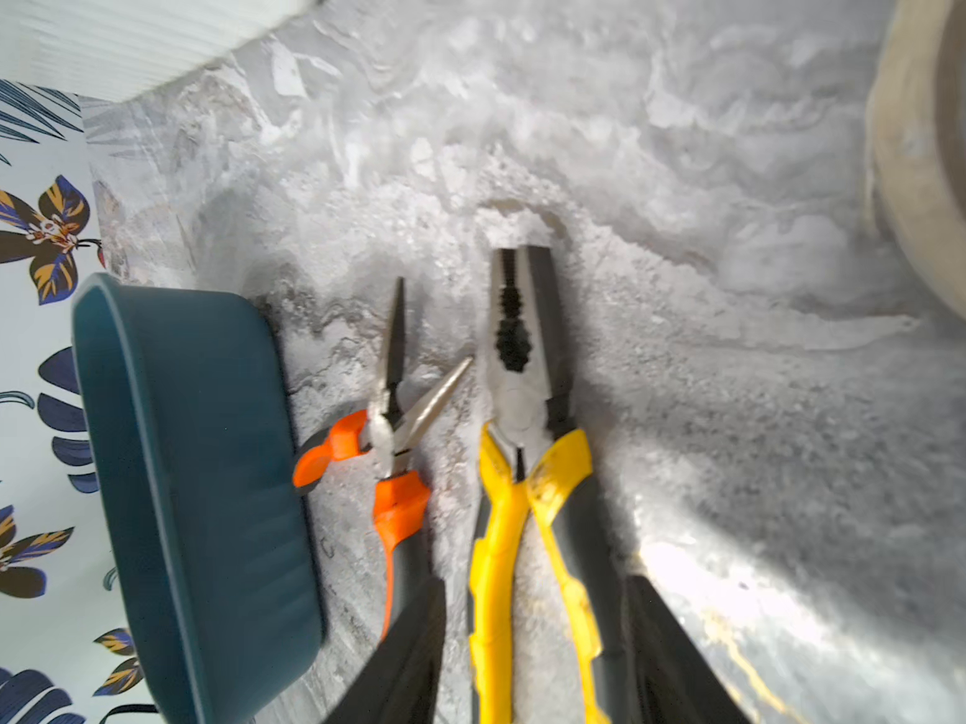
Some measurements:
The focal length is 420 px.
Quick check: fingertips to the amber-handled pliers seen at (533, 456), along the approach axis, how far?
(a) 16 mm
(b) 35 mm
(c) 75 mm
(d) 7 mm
(b) 35 mm
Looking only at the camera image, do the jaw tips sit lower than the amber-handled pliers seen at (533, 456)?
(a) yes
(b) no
(a) yes
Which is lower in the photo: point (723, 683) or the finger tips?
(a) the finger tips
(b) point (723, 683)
(b) point (723, 683)
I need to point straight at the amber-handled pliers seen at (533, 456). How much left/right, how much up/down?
2 mm to the left, 12 mm up
